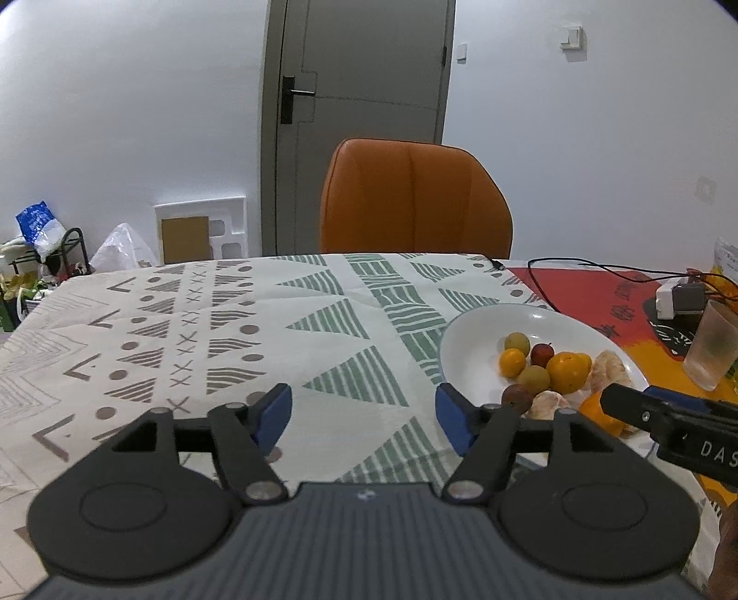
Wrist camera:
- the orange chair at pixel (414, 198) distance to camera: 76.2 centimeters
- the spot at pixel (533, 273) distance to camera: 52.2 centimeters
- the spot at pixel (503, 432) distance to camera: 8.2 centimeters
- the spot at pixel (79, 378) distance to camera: 22.4 centimeters
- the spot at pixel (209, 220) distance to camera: 148.0 centimeters
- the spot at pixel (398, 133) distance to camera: 153.1 centimeters
